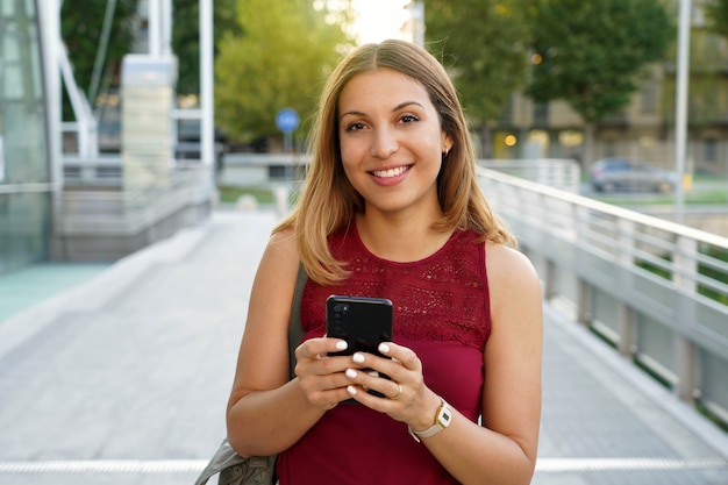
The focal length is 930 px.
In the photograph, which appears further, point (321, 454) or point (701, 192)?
point (701, 192)

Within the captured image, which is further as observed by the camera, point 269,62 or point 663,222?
point 269,62

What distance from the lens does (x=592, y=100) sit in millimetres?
49188

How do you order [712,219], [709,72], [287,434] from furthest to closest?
[709,72] → [712,219] → [287,434]

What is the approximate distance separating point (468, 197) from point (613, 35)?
1920 inches

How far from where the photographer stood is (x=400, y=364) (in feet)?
5.47

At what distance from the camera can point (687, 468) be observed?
4.42 m

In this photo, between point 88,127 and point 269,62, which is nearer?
point 88,127

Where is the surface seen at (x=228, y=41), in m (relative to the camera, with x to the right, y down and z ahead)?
(-6.00, -8.90, 41.28)

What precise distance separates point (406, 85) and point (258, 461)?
34.2 inches

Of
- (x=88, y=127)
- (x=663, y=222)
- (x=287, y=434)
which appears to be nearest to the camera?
(x=287, y=434)

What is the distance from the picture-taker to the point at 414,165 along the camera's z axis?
6.61 ft

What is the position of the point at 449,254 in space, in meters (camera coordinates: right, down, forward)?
(0.19, 0.03, 2.02)

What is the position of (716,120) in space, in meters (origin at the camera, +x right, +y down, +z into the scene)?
(20.63, -7.14, 54.53)

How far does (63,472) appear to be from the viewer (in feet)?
14.4

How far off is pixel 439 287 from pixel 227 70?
4043 centimetres

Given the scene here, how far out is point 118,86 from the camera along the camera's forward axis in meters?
46.3

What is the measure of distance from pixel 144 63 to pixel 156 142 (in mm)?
2803

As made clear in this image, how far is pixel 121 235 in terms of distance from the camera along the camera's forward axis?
1652 cm

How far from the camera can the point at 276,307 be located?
1997mm

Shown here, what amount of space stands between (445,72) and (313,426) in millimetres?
831

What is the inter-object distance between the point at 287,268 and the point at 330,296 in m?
0.24

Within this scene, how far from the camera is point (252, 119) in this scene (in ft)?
137
